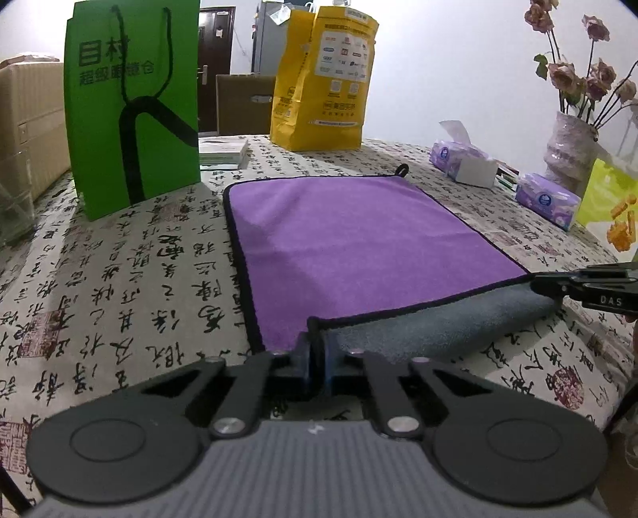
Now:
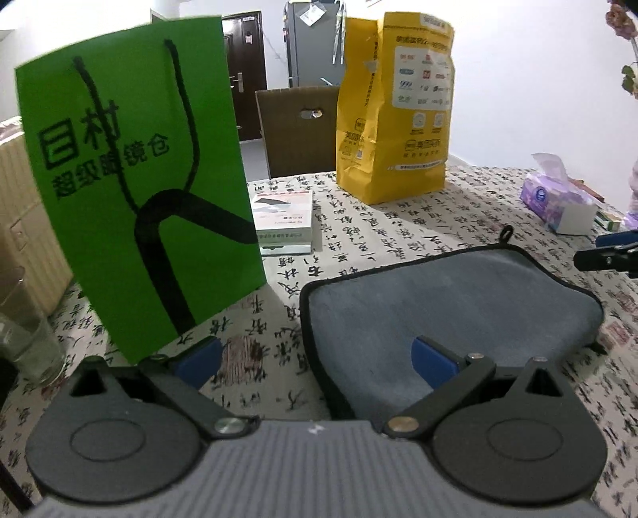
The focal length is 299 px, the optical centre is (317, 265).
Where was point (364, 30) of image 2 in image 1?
[304, 20]
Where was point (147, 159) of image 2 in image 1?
[139, 74]
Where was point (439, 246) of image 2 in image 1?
[340, 173]
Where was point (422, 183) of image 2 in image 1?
[338, 140]
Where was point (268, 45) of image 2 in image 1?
[236, 42]
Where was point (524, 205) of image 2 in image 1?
[432, 165]
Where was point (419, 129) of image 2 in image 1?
[336, 93]
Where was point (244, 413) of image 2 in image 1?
[167, 234]
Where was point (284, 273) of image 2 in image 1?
[214, 177]
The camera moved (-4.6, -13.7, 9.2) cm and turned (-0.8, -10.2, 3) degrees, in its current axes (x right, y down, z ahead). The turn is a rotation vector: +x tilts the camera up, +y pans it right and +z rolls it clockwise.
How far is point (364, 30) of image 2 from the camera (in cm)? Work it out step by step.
Same point in image 1: (304, 20)
Lens distortion: too large to triangulate
Estimated depth ≈ 33.3 cm
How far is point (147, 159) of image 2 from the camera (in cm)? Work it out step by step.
Same point in image 1: (139, 74)
Lens distortion: too large to triangulate
Estimated depth ≈ 18.1 cm
